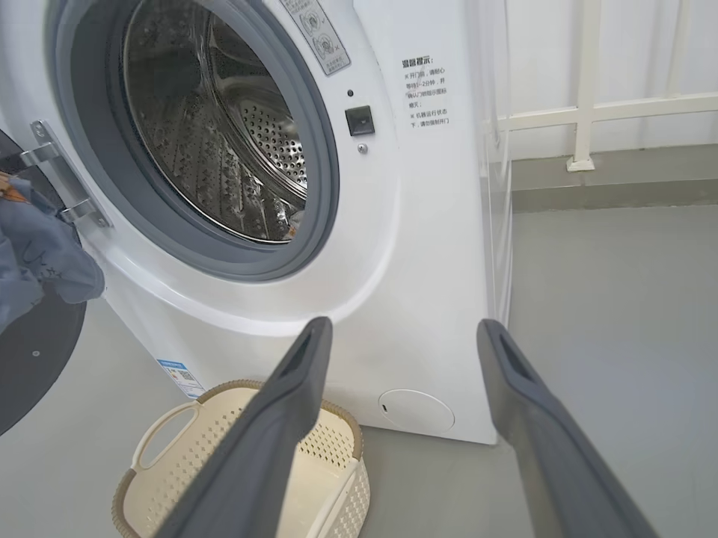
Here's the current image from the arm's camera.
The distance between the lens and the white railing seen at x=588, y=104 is eight hundred eighty-six millimetres.
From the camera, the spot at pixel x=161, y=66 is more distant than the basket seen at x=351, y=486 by one hundred forty-five millimetres.
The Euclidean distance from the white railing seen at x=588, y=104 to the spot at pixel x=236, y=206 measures nine hundred one millimetres.
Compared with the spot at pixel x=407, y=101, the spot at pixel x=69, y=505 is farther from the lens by three hundred fifty-two millimetres.
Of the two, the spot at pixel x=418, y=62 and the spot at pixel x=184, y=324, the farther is the spot at pixel x=184, y=324.
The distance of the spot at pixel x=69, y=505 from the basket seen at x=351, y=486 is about five hundred forty-five millimetres.
